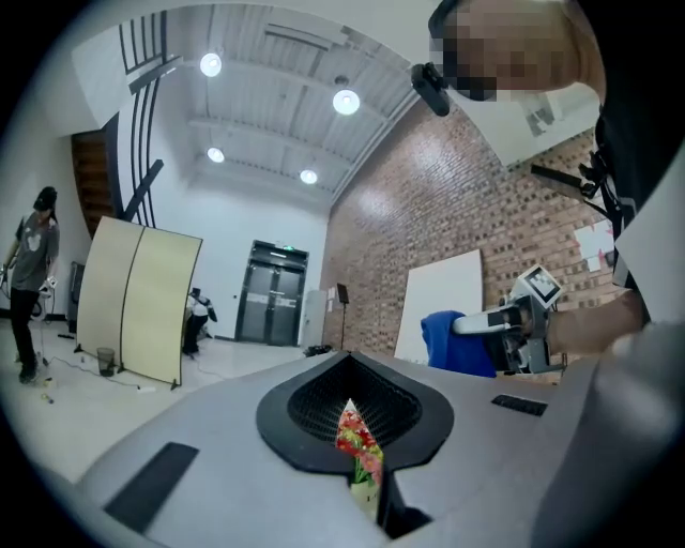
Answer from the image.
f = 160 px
If I'm looking through this camera, how far away is the spot at (348,249) (m)? Answer: 3.90 m
How much further from the camera does the spot at (272,258) appear to be than the spot at (376,252) (m)? Answer: 2.11 m
What's the depth of the spot at (423,194) in this frame (m)? Answer: 2.01 m
Which has the larger depth value, the spot at (217,183) or the spot at (472,182)? Answer: The spot at (217,183)
From this vantage point, how far off is the spot at (218,279) (m)? Answer: 3.98 m
How far off is the spot at (348,249) from the spot at (376,252) (m)? Answer: 1.20 m
